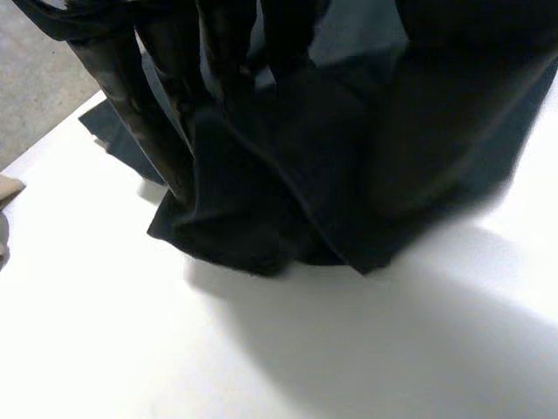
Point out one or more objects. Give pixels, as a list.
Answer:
- dark cloth [296,193]

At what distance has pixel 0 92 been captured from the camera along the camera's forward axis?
55.3 cm
